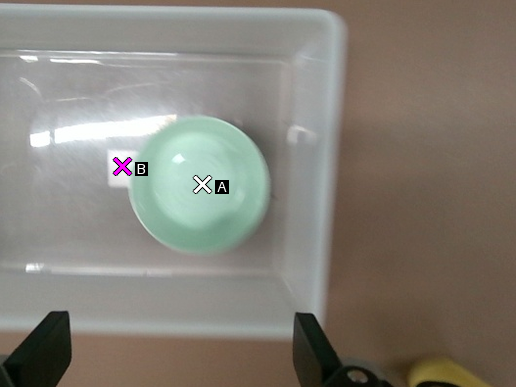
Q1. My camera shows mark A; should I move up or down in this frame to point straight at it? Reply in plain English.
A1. Move up in the image.

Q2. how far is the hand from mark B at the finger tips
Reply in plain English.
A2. 9.3 inches, roughly.

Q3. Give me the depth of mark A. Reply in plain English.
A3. The depth is 14.7 inches.

